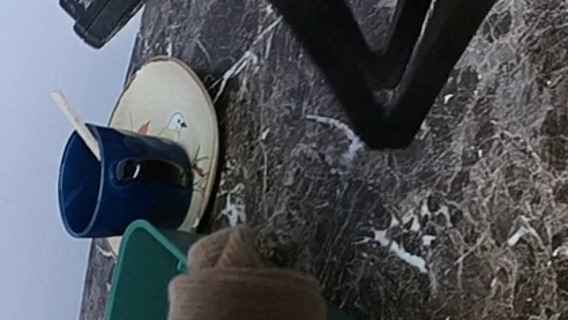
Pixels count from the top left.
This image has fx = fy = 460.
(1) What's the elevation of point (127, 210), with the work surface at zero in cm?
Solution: 7.1 centimetres
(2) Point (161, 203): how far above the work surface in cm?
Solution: 4.4 centimetres
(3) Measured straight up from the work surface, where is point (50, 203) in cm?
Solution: 5.2 centimetres
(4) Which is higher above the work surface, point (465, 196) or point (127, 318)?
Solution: point (127, 318)
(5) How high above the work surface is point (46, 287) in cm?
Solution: 4.0 centimetres
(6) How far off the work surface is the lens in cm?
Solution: 22.7 centimetres
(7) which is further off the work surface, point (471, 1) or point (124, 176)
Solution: point (471, 1)
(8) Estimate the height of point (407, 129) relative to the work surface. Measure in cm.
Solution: 10.1 centimetres
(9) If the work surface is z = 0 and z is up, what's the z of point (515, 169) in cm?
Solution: 0.0 centimetres
